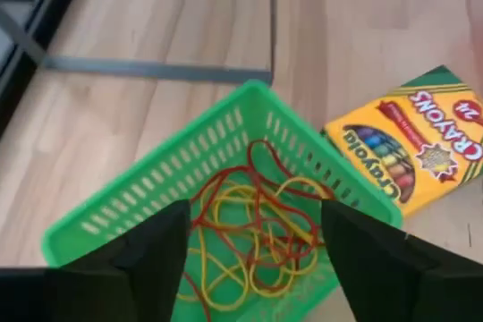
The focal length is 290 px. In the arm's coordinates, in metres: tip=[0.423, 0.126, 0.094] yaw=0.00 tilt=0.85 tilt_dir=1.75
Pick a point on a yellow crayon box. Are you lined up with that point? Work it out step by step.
Yellow crayon box: at (420, 134)
Spot straight below the gripper: (274, 255)
Gap right in the picture ≈ 0.096 m
Gap up in the picture ≈ 0.065 m
Picture right, in the arm's axes = (cos(yaw), sin(yaw)) = (cos(0.00), sin(0.00)) = (1.000, 0.000)
Picture up, in the arm's axes = (-sin(yaw), cos(yaw)) = (0.000, 1.000)
Move = gap right × picture right + gap up × picture up = 0.096 × (1.000, 0.000) + 0.065 × (0.000, 1.000) = (0.096, 0.065) m
New position = tip + move = (0.423, 0.126) + (0.096, 0.065) = (0.519, 0.191) m
Length of the move = √(0.096² + 0.065²) = 0.116 m
Lined up (within 0.02 m)? 0.116 ≥ 0.02, so no
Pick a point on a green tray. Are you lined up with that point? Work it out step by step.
Green tray: at (166, 170)
Spot straight below the gripper: (274, 255)
Gap right in the picture ≈ -0.058 m
Gap up in the picture ≈ 0.043 m
Picture right, in the arm's axes = (cos(yaw), sin(yaw)) = (cos(0.00), sin(0.00)) = (1.000, 0.000)
Picture up, in the arm's axes = (-sin(yaw), cos(yaw)) = (0.000, 1.000)
Move = gap right × picture right + gap up × picture up = -0.058 × (1.000, 0.000) + 0.043 × (0.000, 1.000) = (-0.058, 0.043) m
New position = tip + move = (0.423, 0.126) + (-0.058, 0.043) = (0.365, 0.169) m
Length of the move = √((-0.058)² + 0.043²) = 0.072 m
Lined up (within 0.02 m)? 0.072 ≥ 0.02, so no
